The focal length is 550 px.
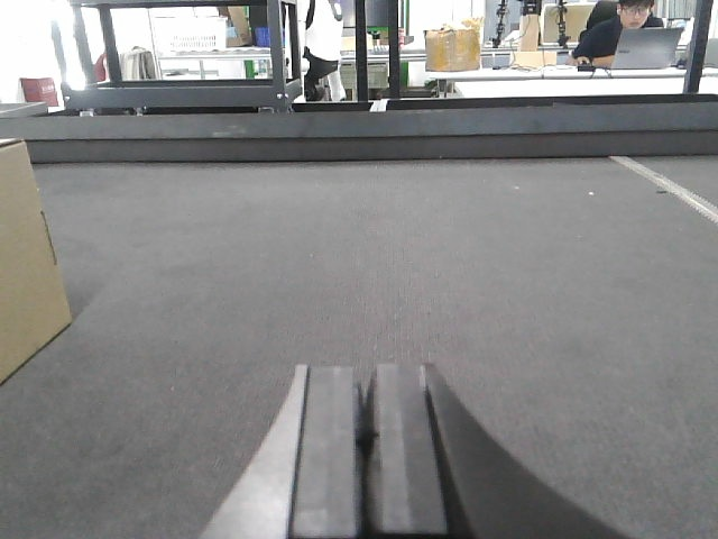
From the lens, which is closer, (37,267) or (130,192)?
(37,267)

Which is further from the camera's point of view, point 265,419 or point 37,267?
point 37,267

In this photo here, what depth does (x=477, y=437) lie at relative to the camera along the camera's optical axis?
0.091 meters

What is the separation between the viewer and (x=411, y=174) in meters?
0.882

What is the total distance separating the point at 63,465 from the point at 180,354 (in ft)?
0.350

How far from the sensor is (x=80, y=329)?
0.450 metres

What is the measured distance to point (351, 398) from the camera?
100 mm

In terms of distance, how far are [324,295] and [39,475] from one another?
0.247 metres

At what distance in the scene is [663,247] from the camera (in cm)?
55.5

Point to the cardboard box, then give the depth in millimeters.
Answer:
(28, 258), 436 millimeters

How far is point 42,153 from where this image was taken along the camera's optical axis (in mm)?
1091

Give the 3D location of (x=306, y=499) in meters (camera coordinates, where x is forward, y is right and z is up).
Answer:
(0.078, -0.007, -0.035)

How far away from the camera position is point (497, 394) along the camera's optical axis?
35.1 cm

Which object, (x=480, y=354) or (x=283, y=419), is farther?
(x=480, y=354)

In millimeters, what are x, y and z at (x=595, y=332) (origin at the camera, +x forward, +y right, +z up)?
(411, 175, -61)

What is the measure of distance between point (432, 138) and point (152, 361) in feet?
2.268

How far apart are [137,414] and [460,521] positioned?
1.044ft

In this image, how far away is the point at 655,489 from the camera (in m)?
0.273
